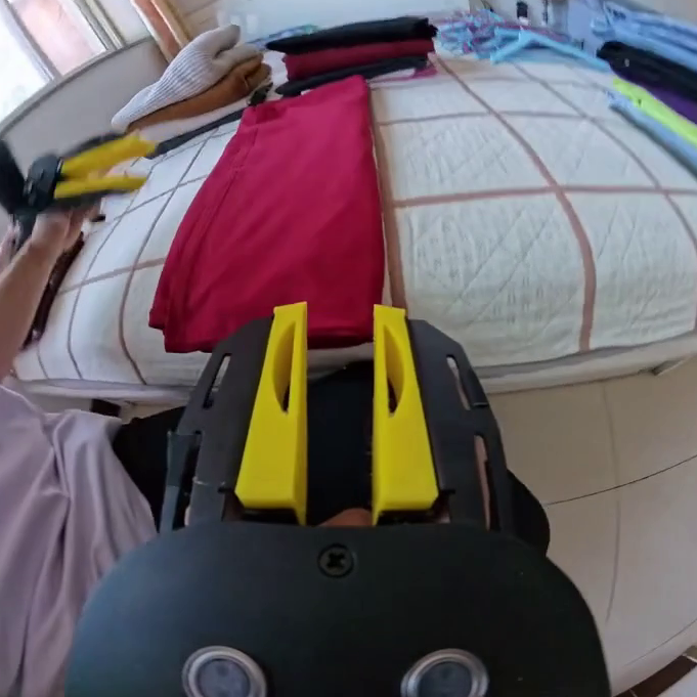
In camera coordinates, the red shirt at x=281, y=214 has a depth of 31 centimetres.
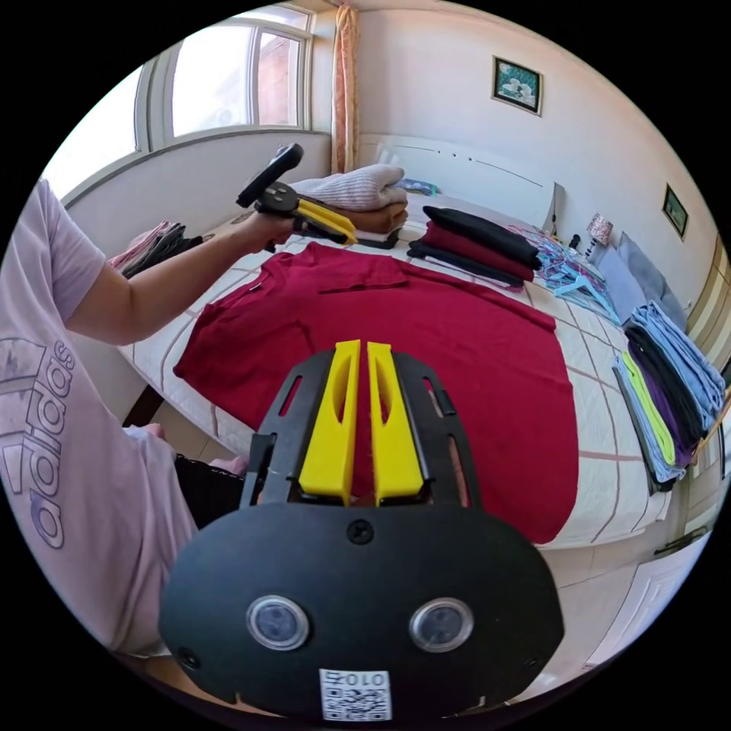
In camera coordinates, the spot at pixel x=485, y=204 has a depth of 139 centimetres.
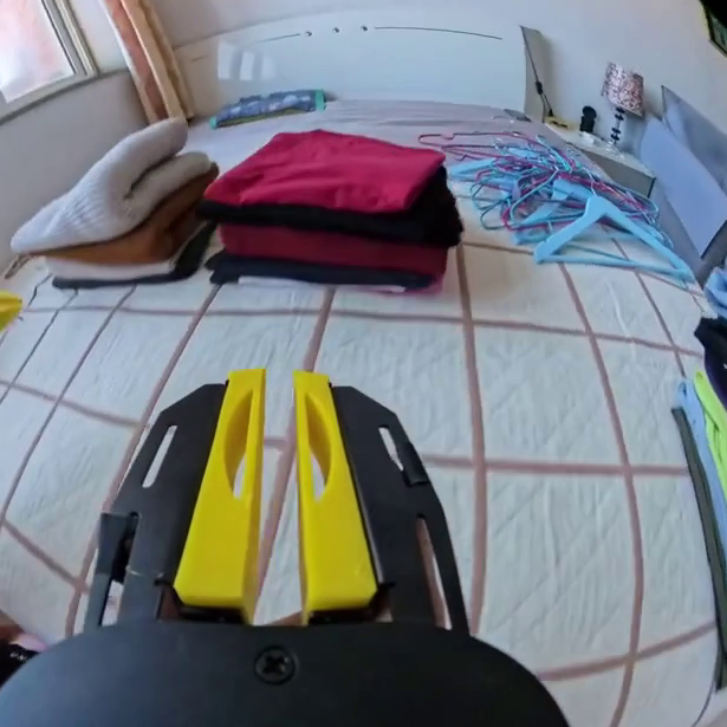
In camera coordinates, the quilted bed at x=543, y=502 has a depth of 29 centimetres.
